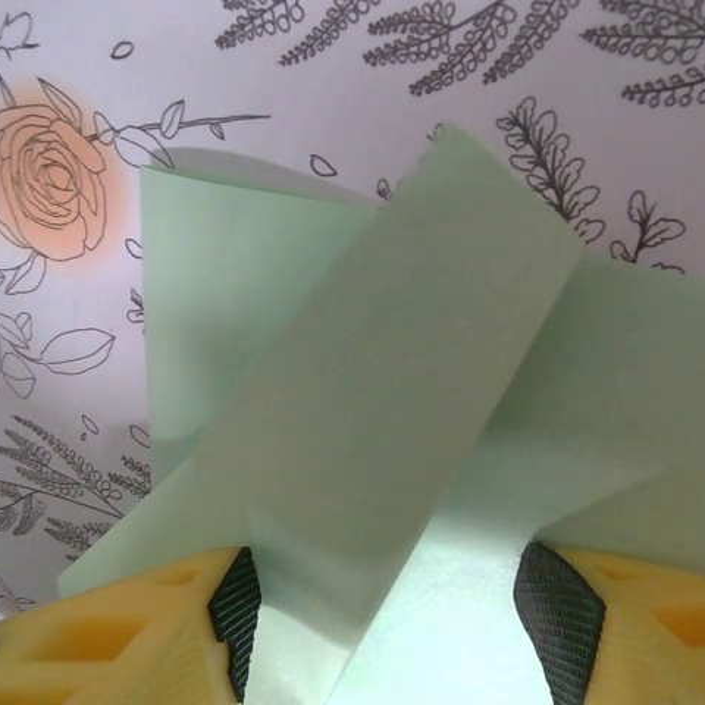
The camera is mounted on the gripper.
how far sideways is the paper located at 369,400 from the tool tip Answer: 5 mm left.
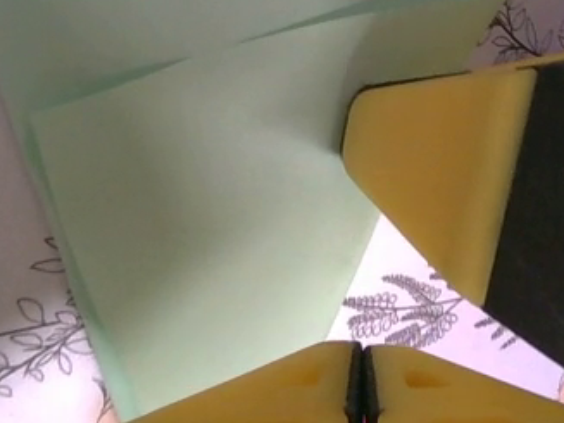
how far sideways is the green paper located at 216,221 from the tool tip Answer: 25 mm left.
